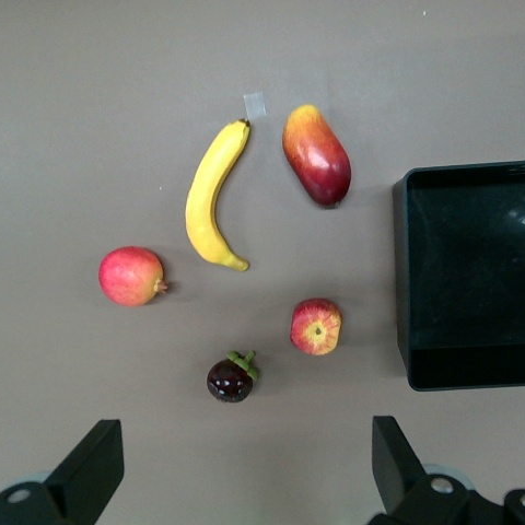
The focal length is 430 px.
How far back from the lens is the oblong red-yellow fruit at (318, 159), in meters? 0.486
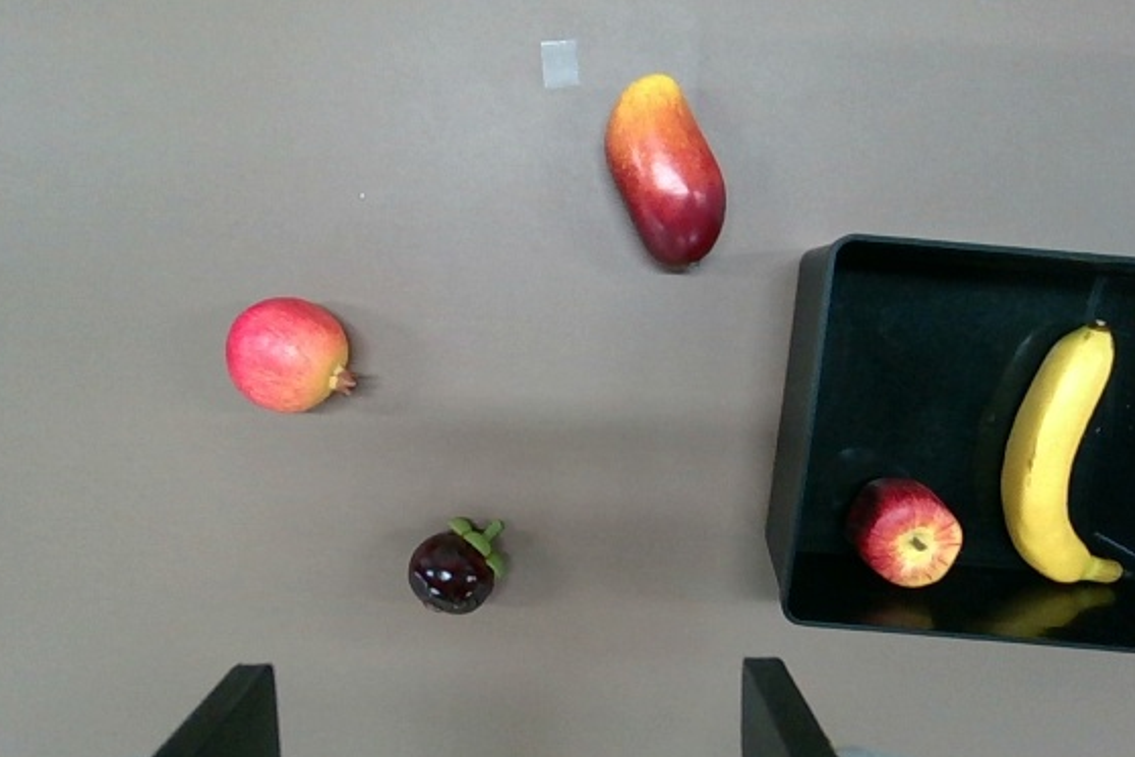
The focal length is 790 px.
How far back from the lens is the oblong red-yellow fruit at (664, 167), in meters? 0.484
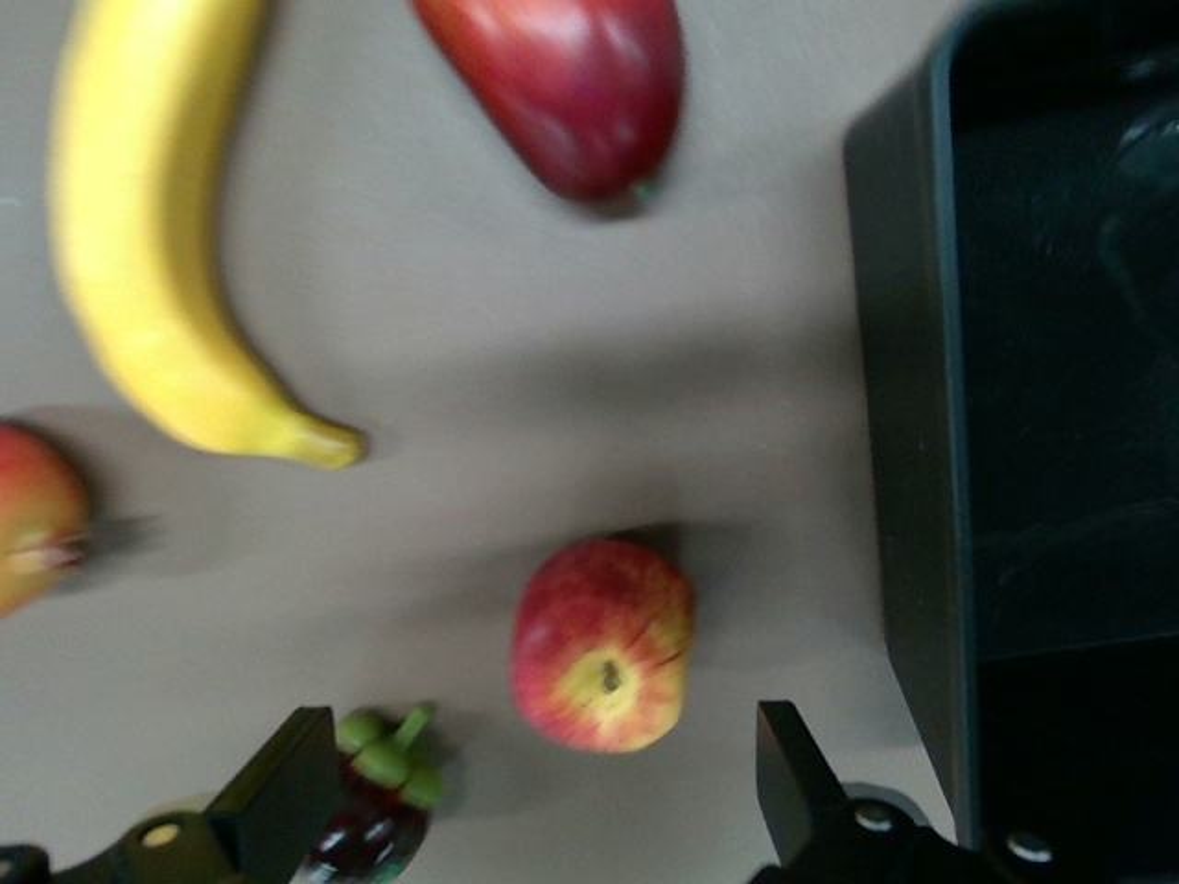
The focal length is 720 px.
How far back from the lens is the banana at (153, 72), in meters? 0.210
